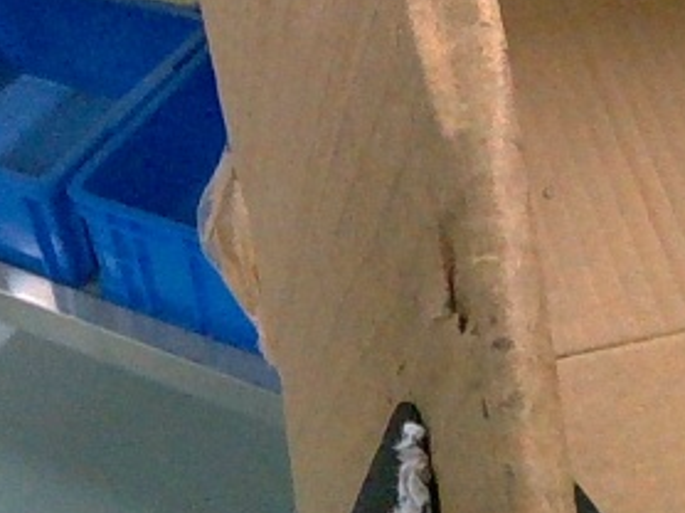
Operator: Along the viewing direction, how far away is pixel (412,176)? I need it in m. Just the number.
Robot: 0.083
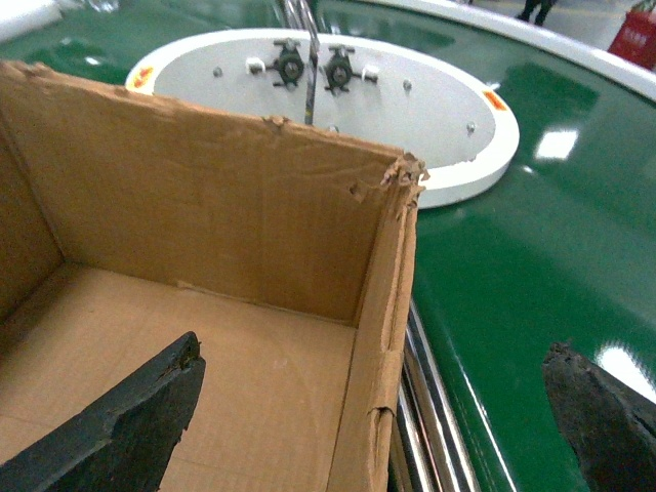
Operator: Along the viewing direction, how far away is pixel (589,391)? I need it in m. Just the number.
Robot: 0.084
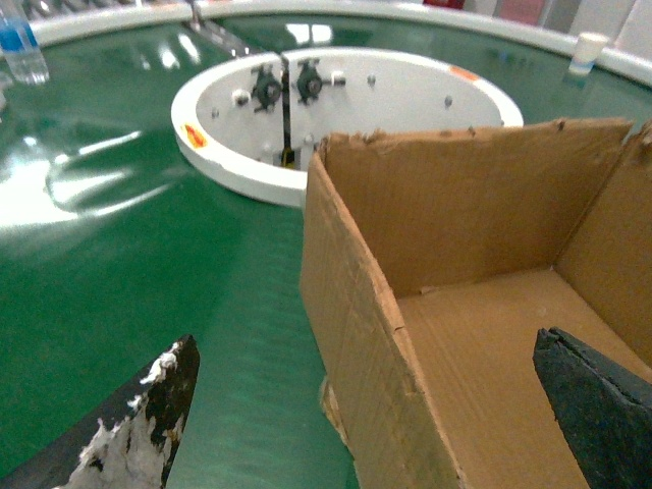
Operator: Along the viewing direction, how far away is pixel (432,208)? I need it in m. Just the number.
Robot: 0.381
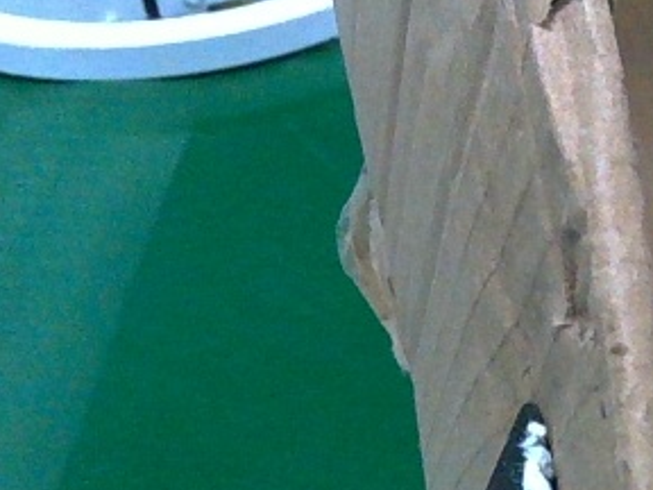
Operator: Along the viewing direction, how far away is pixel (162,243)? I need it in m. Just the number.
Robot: 0.636
